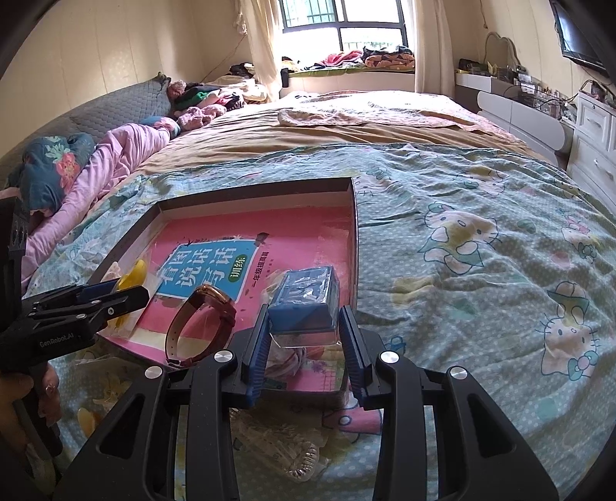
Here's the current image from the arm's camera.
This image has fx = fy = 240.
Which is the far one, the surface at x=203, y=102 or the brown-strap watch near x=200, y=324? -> the surface at x=203, y=102
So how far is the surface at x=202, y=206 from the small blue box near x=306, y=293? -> 262 mm
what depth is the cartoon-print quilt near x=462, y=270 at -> 171 mm
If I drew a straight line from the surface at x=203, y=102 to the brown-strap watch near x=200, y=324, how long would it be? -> 2055 mm
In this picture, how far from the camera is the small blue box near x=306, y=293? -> 114 mm
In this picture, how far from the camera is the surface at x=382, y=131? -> 493 mm
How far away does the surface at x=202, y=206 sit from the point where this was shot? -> 312 mm
